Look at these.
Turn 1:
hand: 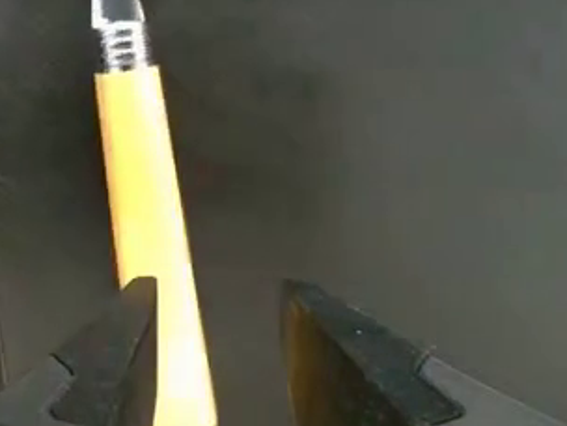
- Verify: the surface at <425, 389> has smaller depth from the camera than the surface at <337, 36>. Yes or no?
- yes
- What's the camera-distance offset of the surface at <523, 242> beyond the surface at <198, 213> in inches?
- 1.1 in
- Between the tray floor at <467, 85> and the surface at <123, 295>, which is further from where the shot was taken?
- the tray floor at <467, 85>
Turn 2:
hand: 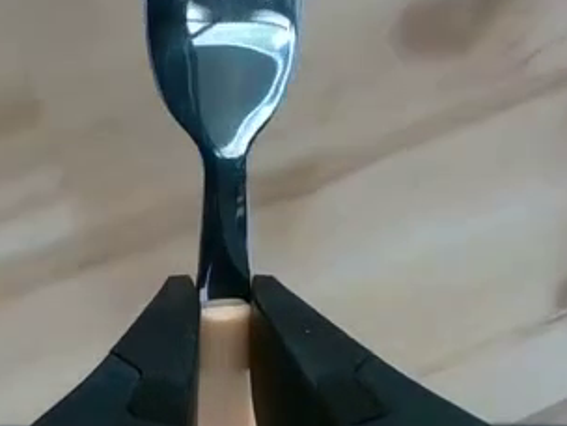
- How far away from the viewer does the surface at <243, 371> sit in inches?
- 4.0 in
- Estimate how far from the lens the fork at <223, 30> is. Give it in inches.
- 3.5 in
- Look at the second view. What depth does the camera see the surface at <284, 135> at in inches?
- 6.4 in
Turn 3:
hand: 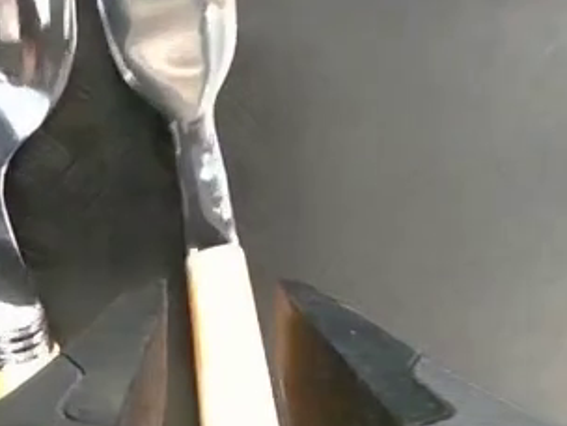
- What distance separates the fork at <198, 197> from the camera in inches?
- 4.5 in
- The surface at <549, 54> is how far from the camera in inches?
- 5.7 in
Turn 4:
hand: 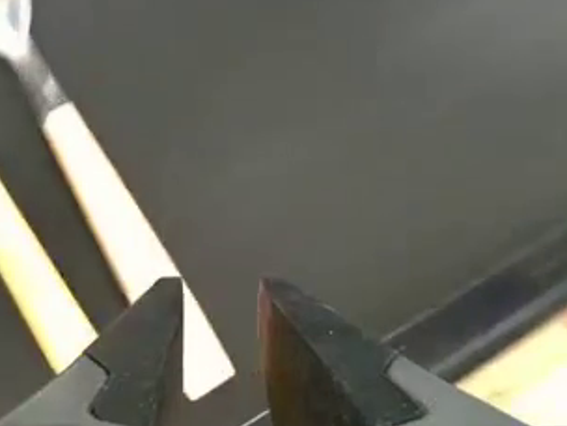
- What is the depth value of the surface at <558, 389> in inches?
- 11.8 in
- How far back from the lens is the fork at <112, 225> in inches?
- 8.0 in
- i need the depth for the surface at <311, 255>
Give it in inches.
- 9.4 in
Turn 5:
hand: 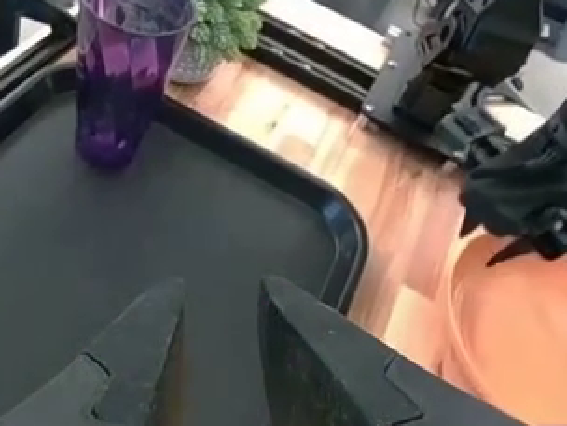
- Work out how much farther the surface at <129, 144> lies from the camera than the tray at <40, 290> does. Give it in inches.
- 3.4 in
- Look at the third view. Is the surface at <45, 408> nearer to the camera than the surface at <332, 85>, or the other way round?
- the surface at <45, 408>
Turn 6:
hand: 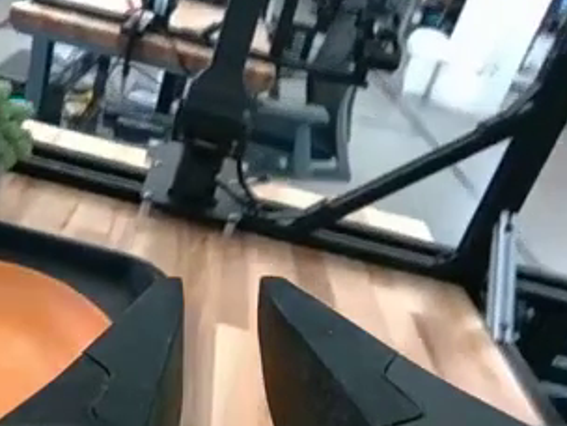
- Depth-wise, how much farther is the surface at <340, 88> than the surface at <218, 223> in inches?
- 51.6 in
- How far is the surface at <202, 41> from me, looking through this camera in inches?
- 71.1 in
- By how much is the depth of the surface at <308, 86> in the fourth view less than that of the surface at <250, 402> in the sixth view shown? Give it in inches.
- 10.6 in
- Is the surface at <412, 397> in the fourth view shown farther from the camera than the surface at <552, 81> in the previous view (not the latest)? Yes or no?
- no
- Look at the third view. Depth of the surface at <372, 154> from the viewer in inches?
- 5.3 in
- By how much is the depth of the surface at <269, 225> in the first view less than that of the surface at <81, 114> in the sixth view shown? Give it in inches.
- 107.9 in
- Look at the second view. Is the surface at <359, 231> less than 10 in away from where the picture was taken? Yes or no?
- yes
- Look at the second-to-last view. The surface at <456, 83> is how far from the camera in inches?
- 27.0 in
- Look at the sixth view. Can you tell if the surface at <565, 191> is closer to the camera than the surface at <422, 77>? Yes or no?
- yes
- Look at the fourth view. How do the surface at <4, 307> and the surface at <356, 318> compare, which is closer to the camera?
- the surface at <4, 307>
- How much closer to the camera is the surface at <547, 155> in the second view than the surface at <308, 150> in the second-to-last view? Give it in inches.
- 18.0 in
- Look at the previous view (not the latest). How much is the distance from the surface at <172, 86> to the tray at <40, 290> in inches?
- 11.6 in
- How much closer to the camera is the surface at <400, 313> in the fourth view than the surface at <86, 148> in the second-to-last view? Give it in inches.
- 10.6 in
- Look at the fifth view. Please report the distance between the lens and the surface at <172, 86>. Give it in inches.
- 25.5 in
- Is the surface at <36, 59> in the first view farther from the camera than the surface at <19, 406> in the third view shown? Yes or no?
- yes
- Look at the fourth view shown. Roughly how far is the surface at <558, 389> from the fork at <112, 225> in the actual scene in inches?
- 8.6 in
